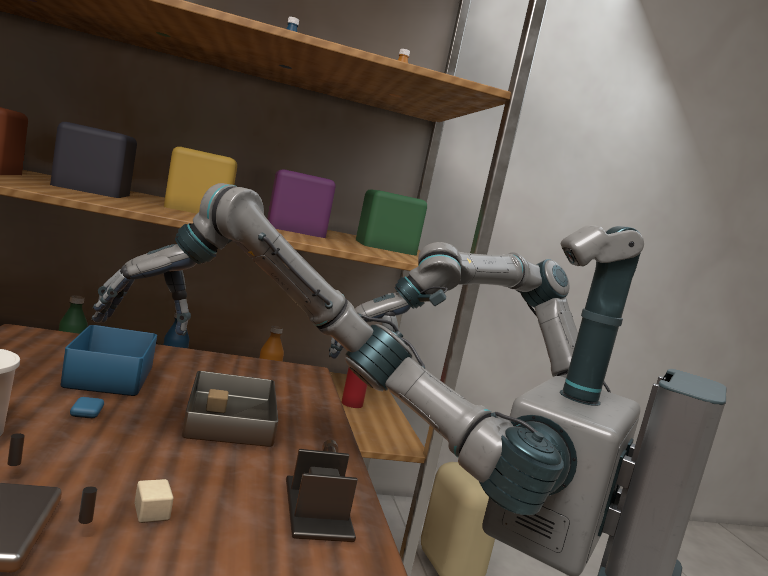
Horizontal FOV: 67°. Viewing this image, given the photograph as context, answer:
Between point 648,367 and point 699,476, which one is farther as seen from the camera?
point 648,367

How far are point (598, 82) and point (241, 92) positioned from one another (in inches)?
58.07

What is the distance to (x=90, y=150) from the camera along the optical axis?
1598 millimetres

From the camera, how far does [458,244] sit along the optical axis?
245.1 cm

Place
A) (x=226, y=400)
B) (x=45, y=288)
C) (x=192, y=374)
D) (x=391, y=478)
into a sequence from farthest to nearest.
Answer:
(x=391, y=478) → (x=45, y=288) → (x=192, y=374) → (x=226, y=400)

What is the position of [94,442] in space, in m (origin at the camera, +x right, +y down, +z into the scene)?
(-0.463, 0.247, 0.928)

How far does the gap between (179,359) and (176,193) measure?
0.530 m

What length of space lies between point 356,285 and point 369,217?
19.37 inches

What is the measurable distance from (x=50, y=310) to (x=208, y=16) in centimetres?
124.2

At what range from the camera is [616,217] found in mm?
2587

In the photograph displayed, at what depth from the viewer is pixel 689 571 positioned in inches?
98.51

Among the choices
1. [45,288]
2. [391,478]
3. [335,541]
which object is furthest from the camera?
[391,478]

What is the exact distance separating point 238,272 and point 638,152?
1787 mm

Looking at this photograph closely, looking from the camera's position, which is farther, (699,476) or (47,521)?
(699,476)

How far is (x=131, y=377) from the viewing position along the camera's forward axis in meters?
1.120

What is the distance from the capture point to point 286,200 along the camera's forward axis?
5.696 feet

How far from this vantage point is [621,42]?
7.997 ft

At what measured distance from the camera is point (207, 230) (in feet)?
2.766

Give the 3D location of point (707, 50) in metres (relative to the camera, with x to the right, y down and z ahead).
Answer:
(1.409, -1.034, 2.529)

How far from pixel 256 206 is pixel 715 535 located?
3061mm

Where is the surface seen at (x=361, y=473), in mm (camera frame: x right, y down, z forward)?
(-39, 325, 1016)

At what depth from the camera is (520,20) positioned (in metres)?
2.328

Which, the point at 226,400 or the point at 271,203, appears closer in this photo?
the point at 226,400
